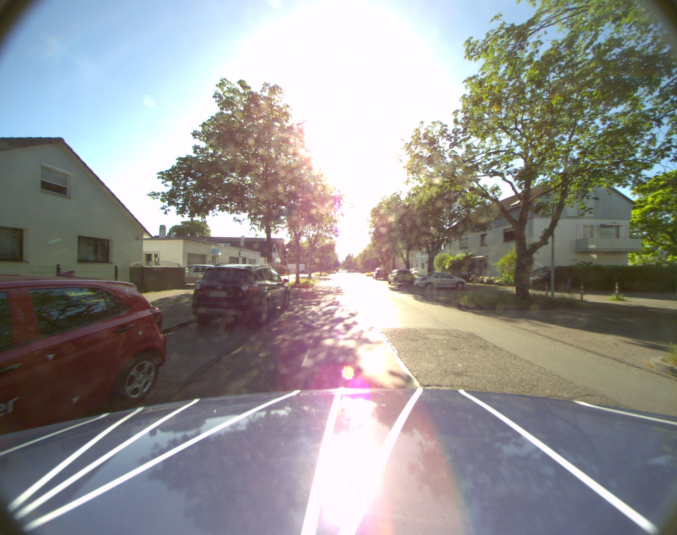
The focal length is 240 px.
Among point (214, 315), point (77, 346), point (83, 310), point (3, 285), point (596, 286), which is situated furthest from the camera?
point (596, 286)

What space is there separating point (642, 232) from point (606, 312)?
22815 millimetres

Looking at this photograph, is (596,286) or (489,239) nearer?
(596,286)

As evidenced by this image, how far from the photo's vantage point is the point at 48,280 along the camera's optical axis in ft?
31.8

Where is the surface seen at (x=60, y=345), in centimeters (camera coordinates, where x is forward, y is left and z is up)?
(230, 271, -73)

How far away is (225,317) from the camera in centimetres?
562

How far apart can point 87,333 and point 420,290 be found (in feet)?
60.7

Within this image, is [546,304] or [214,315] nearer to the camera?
[214,315]

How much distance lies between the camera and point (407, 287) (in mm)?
21305

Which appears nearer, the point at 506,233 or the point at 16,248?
the point at 16,248

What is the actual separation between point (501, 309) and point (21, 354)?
1206cm

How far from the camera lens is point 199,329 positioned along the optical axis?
6247 mm

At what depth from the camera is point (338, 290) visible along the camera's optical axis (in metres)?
17.2

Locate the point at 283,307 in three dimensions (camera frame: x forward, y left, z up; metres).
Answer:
(8.74, 2.08, -1.39)

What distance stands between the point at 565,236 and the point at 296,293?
2349cm

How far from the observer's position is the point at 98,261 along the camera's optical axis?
1213cm

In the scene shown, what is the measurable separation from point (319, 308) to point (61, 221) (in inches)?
455

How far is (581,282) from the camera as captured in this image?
661 inches

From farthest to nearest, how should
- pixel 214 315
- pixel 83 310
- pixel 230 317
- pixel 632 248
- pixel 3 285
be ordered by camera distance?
pixel 632 248, pixel 3 285, pixel 214 315, pixel 230 317, pixel 83 310

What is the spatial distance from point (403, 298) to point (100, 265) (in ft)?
51.7

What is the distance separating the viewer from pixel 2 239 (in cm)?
877

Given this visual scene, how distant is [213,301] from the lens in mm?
6338

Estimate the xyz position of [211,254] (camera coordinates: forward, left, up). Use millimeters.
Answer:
(21885, 11767, 1474)
